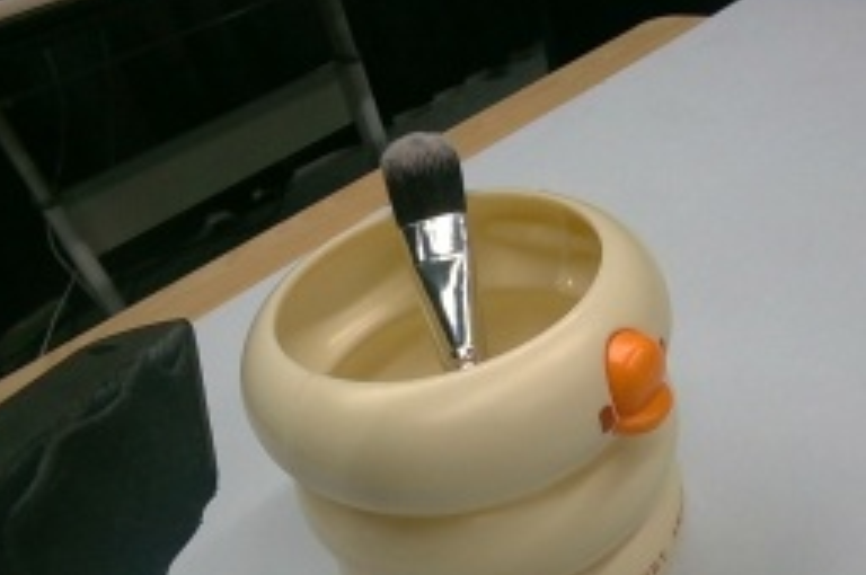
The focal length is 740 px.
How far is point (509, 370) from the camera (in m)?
0.141
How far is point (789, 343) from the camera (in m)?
0.277
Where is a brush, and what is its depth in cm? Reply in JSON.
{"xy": [421, 157], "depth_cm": 19.4}
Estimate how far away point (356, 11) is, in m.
2.289
